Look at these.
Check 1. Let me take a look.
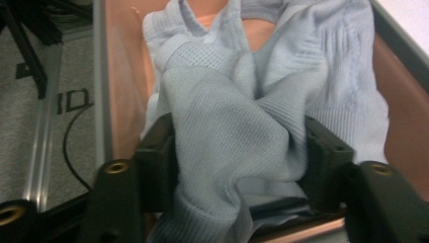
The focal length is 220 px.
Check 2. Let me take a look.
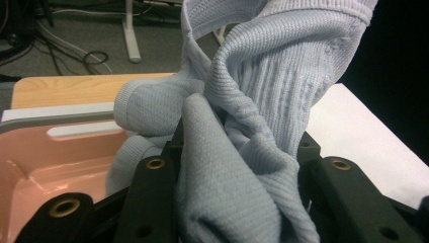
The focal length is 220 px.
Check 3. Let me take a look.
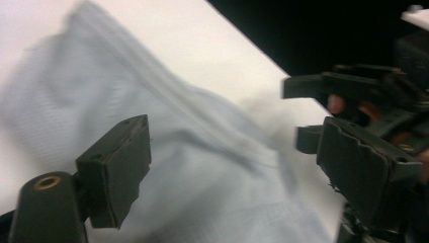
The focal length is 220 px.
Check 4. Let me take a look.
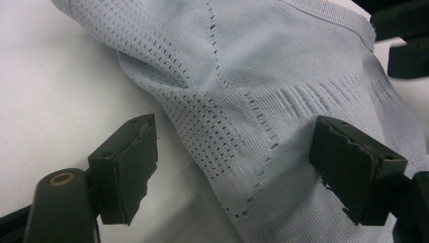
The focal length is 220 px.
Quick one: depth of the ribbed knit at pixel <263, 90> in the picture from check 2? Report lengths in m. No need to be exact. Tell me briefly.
0.09 meters.
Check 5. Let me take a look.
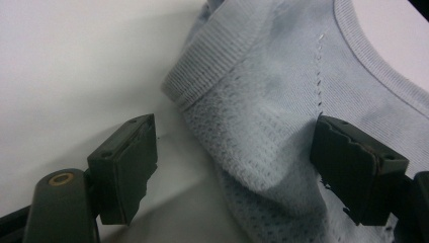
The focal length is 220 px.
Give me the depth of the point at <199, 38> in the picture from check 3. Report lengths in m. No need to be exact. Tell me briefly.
Its depth is about 0.36 meters.
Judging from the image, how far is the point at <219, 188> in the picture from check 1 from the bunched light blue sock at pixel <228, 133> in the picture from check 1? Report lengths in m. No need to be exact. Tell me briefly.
Close to 0.02 meters.
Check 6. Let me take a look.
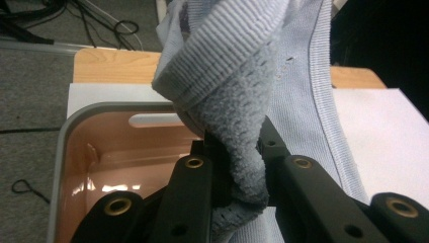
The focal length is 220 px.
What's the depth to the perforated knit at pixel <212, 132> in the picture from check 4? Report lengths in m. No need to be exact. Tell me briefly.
Roughly 0.10 meters from the viewpoint.
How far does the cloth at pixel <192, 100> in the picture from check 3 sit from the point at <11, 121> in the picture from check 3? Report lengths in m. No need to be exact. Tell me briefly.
Estimated: 0.16 meters.
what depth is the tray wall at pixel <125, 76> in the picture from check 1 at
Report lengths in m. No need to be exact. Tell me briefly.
0.18 meters, roughly.
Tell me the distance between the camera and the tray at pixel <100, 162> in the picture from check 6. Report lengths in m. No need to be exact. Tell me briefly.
It's about 0.25 meters away.
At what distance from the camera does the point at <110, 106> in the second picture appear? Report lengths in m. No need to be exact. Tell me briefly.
Looks like 0.38 meters.
